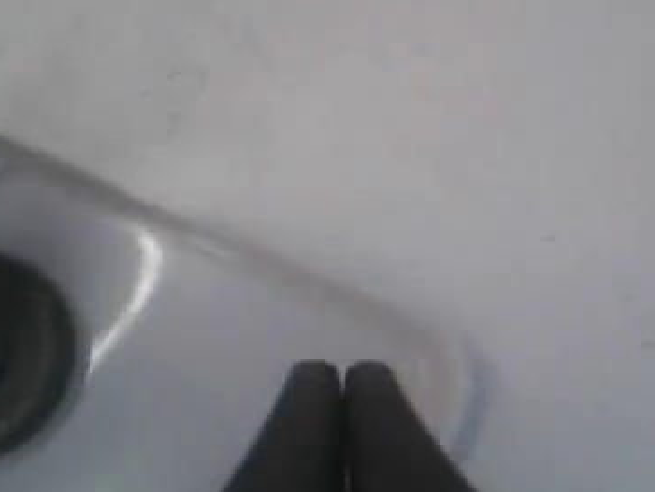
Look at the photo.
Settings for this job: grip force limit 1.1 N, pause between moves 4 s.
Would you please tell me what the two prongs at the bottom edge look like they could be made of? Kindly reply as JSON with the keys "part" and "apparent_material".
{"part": "two prongs at the bottom edge", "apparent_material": "dark plastic or rubber"}

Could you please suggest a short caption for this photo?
Blurry close-up of a pale, shiny surface

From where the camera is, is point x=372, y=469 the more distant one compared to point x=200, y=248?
no

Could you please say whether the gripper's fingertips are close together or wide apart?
Close together

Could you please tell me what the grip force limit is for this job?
The grip force limit for this job is 1.1 N.

